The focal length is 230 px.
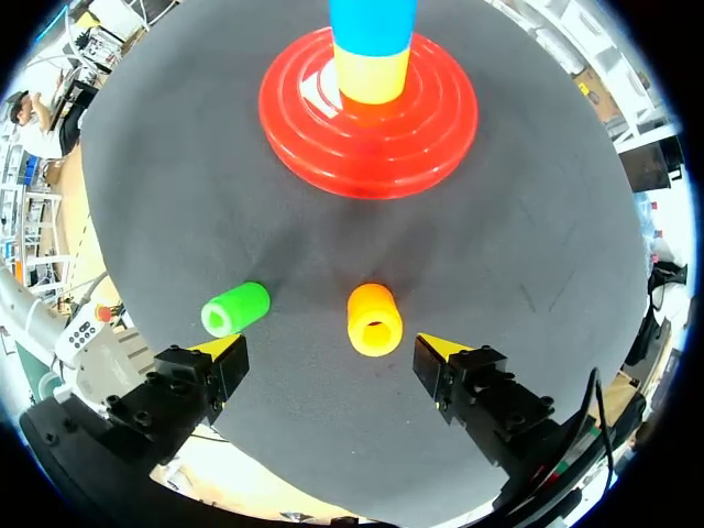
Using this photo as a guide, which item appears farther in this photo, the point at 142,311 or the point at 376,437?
the point at 142,311

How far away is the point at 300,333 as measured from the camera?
167mm

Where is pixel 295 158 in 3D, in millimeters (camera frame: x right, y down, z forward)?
(-28, -64, 141)

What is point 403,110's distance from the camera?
130mm

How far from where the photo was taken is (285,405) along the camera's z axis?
17.2 centimetres

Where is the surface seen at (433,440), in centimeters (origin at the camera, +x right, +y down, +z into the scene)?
(9.2, 17.9, 15.9)

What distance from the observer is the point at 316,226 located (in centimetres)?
16.2

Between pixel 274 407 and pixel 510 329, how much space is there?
21.8cm

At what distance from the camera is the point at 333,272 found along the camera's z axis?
0.533ft

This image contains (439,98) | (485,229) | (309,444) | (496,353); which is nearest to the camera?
(496,353)

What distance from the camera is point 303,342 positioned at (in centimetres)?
16.7

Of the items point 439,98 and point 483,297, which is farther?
point 483,297

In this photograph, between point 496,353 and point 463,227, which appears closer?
point 496,353

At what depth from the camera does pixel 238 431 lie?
7.17 inches

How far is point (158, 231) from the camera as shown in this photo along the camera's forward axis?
178 mm

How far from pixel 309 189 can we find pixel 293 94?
0.075m

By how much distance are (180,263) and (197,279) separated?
25 millimetres

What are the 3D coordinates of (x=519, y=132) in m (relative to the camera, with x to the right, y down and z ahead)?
(0.165, -0.113, 0.140)

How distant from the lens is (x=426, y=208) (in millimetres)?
154

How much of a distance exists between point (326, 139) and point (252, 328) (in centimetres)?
15.0

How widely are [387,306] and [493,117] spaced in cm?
18.6

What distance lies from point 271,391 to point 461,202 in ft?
0.713

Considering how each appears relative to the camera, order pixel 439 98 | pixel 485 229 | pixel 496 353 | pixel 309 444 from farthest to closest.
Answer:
1. pixel 309 444
2. pixel 485 229
3. pixel 439 98
4. pixel 496 353
